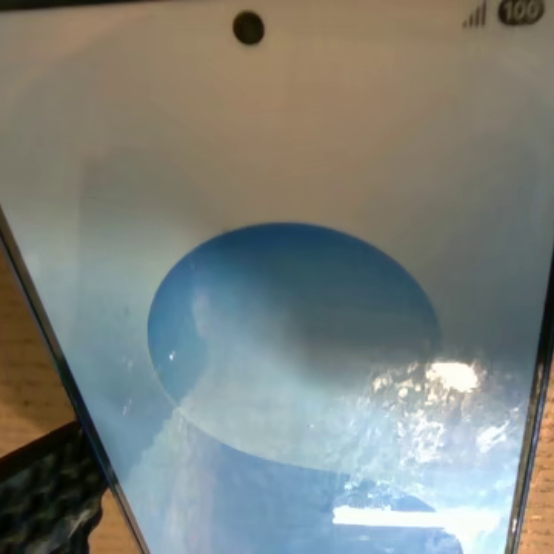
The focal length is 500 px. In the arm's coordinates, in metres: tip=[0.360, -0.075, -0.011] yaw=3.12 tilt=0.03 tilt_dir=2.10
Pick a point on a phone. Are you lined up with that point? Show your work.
Phone: pixel (313, 231)
Going straight down, the gripper lands at: (343, 454)
Error right in the image ≈ -0.005 m
Error up in the image ≈ 0.047 m
Image right, in the arm's axes = (cos(yaw), sin(yaw)) = (cos(3.12), sin(3.12)) = (-1.000, 0.022)
Image up, in the arm's axes = (-sin(yaw), cos(yaw)) = (-0.022, -1.000)
Move = error right × image right + error up × image up = -0.005 × (-1.000, 0.022) + 0.047 × (-0.022, -1.000) = (0.004, -0.047) m
Goal = tip + move = (0.360, -0.075) + (0.004, -0.047) = (0.364, -0.122) m
Length of the move = √(0.004² + (-0.047)²) = 0.047 m
Lined up (within 0.02 m)? 0.047 ≥ 0.02, so no
